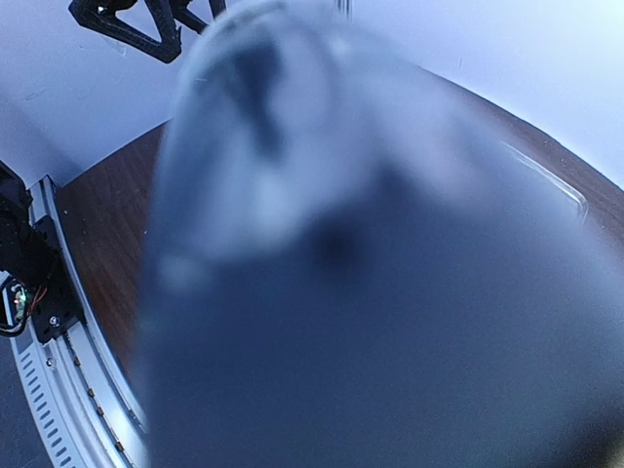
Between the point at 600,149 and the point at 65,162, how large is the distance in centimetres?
94.8

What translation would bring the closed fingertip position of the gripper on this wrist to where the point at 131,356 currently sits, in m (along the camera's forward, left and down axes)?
(0.185, 0.186, 0.069)

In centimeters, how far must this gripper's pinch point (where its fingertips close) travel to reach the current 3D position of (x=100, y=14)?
25.2

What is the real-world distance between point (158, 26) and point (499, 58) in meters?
0.580

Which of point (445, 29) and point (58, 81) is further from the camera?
point (445, 29)

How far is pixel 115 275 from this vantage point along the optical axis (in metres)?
0.330

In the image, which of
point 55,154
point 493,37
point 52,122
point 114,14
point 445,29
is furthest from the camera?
point 445,29

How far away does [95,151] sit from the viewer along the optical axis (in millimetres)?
475

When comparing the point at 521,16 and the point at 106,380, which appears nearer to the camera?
the point at 106,380

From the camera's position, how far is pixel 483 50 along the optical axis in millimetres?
507

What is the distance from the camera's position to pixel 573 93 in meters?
0.418

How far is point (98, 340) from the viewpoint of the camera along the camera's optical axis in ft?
0.925

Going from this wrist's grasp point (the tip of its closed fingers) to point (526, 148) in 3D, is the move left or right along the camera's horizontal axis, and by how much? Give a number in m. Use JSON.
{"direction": "right", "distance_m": 0.345}

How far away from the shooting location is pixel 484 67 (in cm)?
52.8

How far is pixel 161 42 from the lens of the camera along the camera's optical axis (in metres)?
0.176

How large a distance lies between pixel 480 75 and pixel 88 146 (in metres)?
0.736

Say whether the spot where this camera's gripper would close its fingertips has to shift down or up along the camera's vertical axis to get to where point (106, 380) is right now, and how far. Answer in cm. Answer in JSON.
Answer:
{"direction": "down", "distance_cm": 9.2}

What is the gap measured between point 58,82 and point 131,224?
0.278 metres

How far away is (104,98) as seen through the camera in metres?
0.435

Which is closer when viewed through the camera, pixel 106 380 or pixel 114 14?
pixel 114 14

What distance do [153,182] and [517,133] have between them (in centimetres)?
58.4

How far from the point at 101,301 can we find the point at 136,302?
47 mm

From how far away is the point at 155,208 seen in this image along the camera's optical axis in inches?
15.31

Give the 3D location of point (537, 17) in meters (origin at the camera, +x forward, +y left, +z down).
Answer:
(0.388, -0.373, -0.362)

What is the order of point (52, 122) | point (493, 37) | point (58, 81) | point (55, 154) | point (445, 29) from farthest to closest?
point (445, 29), point (493, 37), point (55, 154), point (52, 122), point (58, 81)

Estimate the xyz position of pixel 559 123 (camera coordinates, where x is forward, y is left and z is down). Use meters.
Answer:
(0.471, -0.444, -0.199)

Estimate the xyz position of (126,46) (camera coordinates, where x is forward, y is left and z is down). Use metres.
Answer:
(0.407, 0.302, -0.293)
